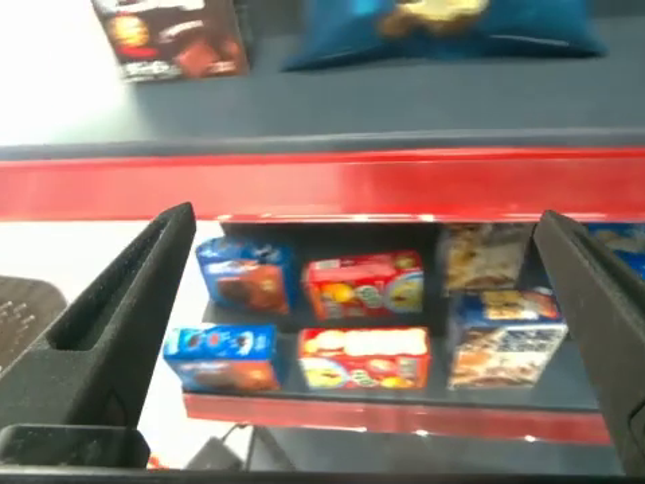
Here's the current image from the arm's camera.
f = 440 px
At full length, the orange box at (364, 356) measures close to 157 mm.
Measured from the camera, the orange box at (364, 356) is 526 mm away.
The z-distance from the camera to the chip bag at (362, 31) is 265 mm.
